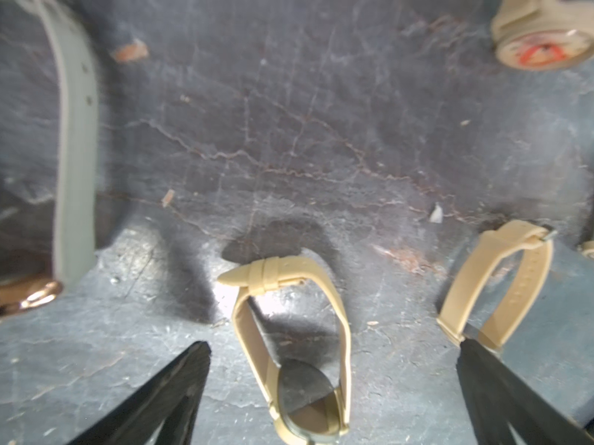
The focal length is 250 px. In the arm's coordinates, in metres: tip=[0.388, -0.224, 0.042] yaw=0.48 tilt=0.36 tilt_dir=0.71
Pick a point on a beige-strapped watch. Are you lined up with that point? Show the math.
Beige-strapped watch: at (251, 331)
Going straight down, the gripper lands at: (312, 305)
Error right in the picture ≈ -0.029 m
Error up in the picture ≈ 0.003 m
Picture right, in the arm's axes = (cos(yaw), sin(yaw)) = (cos(0.48), sin(0.48)) = (0.887, 0.462)
Picture up, in the arm's axes = (-sin(yaw), cos(yaw)) = (-0.462, 0.887)
Move = error right * picture right + error up * picture up = -0.029 * (0.887, 0.462) + 0.003 * (-0.462, 0.887) = (-0.027, -0.011) m
New position = tip + move = (0.388, -0.224) + (-0.027, -0.011) = (0.361, -0.235) m
Length of the move = sqrt((-0.027)^2 + (-0.011)^2) = 0.029 m
Lined up (within 0.02 m)? 0.029 >= 0.02, so no
